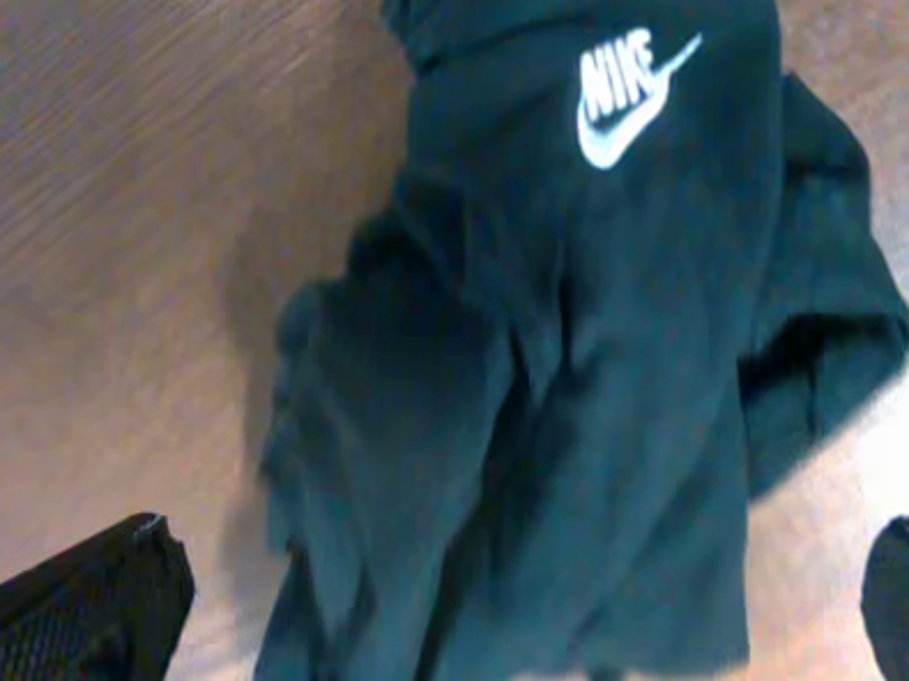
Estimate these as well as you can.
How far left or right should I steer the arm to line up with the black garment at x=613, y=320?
0.020 m to the right
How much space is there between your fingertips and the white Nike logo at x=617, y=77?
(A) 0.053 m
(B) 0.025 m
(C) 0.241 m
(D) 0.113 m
D
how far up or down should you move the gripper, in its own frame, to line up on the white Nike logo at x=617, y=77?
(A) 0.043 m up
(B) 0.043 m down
A
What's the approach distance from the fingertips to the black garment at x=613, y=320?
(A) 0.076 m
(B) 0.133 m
A
